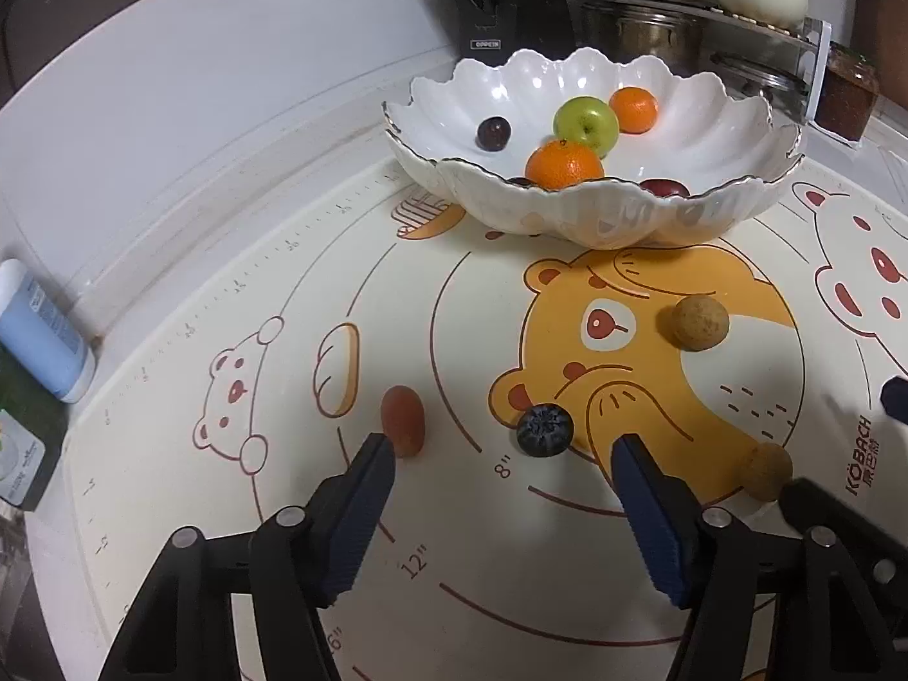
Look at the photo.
Input: Which direction, right or left, would a robot push the dark blueberry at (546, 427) to get it to the white scalloped bowl at (715, 142)?
(A) left
(B) right
Output: (B) right
Input: Does the dark blueberry need to move down or up in the image so that it reaches the white scalloped bowl at (715, 142)?
(A) up
(B) down
Output: (A) up
Input: Is the dark blueberry narrow enough relative to a 0.011 m gripper opening?
(A) Yes
(B) No
Output: (B) No
Input: So to get the white scalloped bowl at (715, 142) to the dark blueberry, are we moving it closer to the camera or farther from the camera?
(A) farther
(B) closer
Output: (B) closer
